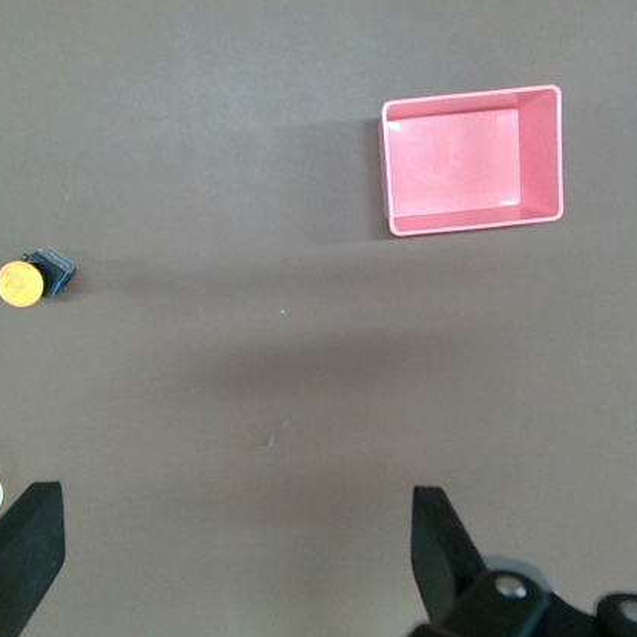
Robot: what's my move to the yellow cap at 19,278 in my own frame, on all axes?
21 cm to the left, 3 cm up, 34 cm forward.
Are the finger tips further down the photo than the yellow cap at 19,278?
Yes.
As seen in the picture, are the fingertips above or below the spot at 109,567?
Above.
